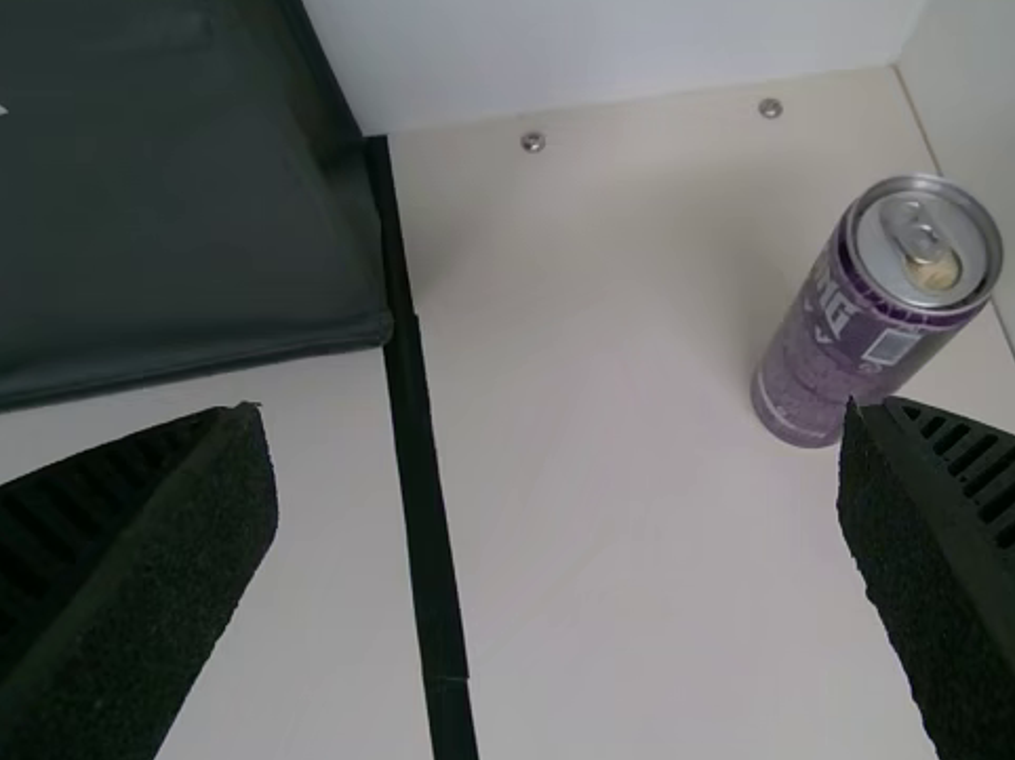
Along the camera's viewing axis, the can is eleven inches out.
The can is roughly two inches across.
